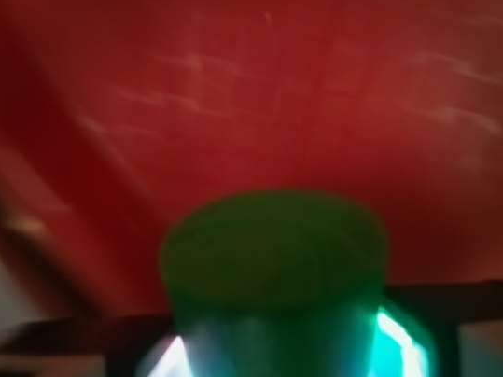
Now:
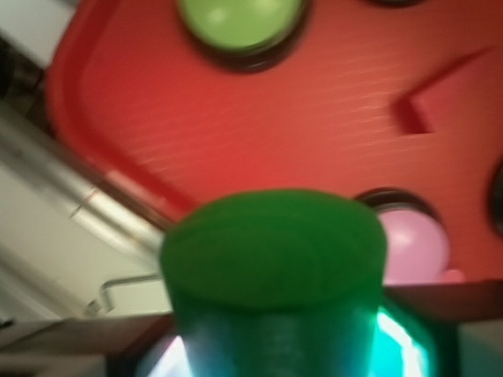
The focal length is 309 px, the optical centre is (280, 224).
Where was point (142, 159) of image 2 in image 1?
[111, 151]
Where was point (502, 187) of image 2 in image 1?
out of view
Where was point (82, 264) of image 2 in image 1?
out of view
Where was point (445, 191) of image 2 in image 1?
out of view
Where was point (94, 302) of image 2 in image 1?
out of view
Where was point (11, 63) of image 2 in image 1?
out of view
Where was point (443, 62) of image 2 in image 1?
out of view
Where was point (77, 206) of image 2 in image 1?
out of view
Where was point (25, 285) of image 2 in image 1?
out of view
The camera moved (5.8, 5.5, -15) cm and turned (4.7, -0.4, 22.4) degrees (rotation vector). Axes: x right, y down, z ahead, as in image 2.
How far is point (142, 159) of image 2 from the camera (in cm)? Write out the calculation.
Match in image 1: (111, 151)
Lens distortion: too large to triangulate
Estimated depth ≈ 23.0 cm
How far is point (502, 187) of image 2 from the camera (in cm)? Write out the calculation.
Match in image 1: out of view, so can't triangulate
Estimated depth ≈ 22.7 cm
